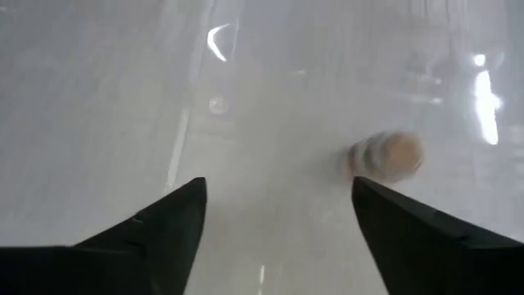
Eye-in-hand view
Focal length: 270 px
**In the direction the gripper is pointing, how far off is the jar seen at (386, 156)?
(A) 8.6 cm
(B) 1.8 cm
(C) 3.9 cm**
A

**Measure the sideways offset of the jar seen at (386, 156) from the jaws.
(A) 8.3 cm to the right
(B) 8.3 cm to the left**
A

